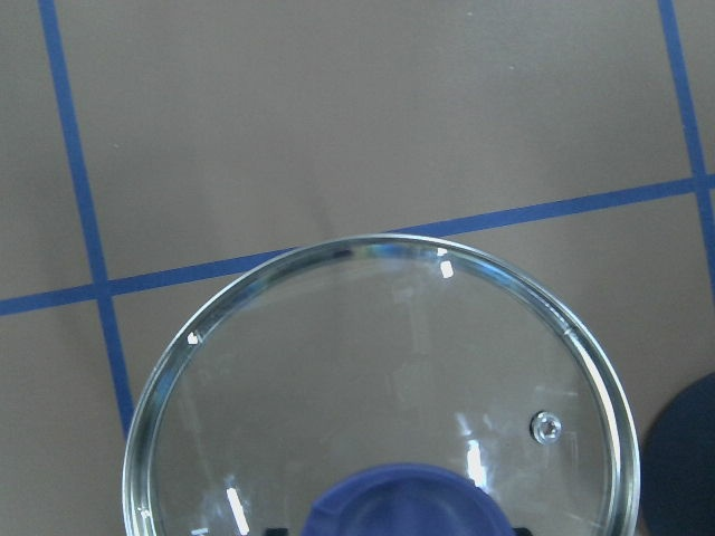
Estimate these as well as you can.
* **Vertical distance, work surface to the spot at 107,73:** 0 in
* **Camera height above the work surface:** 13 in
